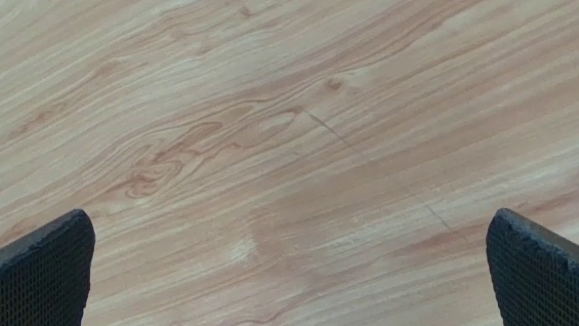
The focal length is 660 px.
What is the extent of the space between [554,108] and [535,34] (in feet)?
0.146

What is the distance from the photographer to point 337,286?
390 mm

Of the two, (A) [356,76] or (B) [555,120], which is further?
(A) [356,76]

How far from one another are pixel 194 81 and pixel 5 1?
19.2cm

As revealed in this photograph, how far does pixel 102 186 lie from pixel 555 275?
391 millimetres

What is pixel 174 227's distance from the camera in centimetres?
43.5

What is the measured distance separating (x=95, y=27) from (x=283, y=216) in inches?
8.14

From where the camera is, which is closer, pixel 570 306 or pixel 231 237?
pixel 570 306

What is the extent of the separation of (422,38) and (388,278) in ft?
0.470

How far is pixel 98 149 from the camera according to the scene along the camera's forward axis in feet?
1.529

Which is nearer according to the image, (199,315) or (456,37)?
(456,37)

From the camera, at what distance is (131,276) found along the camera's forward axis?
1.444ft

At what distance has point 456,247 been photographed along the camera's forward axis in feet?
1.208

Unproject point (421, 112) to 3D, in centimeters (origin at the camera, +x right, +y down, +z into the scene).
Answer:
(7.8, -3.0, 38.7)

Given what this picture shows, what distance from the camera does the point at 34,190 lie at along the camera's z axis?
481 millimetres

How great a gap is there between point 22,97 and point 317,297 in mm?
275

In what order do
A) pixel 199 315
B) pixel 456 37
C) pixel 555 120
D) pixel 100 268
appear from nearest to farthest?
pixel 555 120 → pixel 456 37 → pixel 199 315 → pixel 100 268

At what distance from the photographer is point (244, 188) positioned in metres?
0.421

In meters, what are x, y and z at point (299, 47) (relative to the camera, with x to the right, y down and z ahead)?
(0.007, -0.074, 0.422)

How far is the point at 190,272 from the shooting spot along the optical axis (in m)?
0.426

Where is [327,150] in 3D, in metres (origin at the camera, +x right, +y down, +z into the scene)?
(0.023, -0.008, 0.405)

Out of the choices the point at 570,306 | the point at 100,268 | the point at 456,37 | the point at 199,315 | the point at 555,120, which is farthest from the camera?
the point at 100,268

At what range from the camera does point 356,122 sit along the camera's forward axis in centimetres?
40.1
